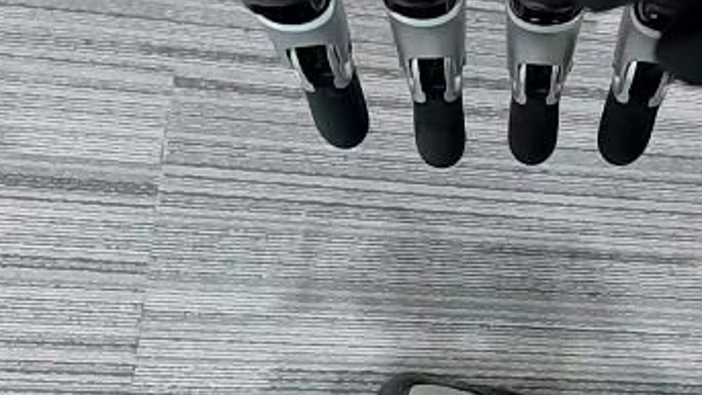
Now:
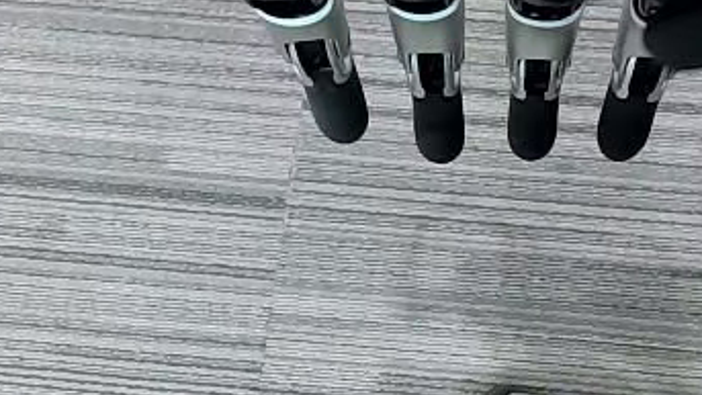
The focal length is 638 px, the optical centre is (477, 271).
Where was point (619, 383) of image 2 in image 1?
[521, 366]
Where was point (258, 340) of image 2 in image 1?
[129, 341]
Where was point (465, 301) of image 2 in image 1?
[362, 290]
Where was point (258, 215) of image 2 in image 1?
[126, 203]
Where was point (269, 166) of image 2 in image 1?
[136, 149]
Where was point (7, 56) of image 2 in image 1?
out of view
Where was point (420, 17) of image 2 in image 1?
on the gripper
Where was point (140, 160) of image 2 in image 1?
out of view
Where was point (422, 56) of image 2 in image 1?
on the gripper
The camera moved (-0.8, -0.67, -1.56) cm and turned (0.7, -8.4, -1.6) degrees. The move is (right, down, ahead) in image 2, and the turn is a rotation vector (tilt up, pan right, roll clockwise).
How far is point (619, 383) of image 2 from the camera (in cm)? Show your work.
Match in image 1: (521, 366)
Lens distortion: small
Corrected for the turn = (521, 366) rotated by (-0.7, 8.4, 1.6) degrees = (614, 379)
Shift in x = 614 - 619 = -5 px, too small to triangulate
Estimated depth ≈ 56.3 cm
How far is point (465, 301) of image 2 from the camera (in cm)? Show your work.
Match in image 1: (362, 290)
Lens distortion: small
Corrected for the turn = (362, 290) rotated by (-0.7, 8.4, 1.6) degrees = (456, 296)
Shift in x = 456 - 465 = -9 px, too small to triangulate
Estimated depth ≈ 58.0 cm
